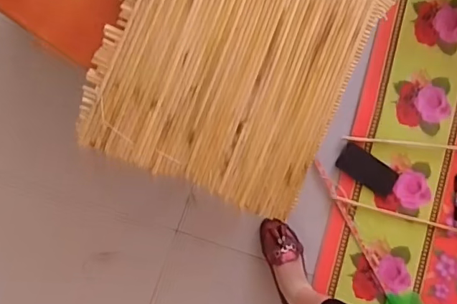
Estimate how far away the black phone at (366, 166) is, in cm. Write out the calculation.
Opposite edges: (340, 152), (393, 189)
Physical size across the line of sight ≈ 17.7 cm
Size in the image = √((393 − 340)² + (189 − 152)²) = 65 px
Focal length ≈ 470 px
Depth = focal length × physical size / size in the image = 470 × 17.7 / 65 = 128.0 cm
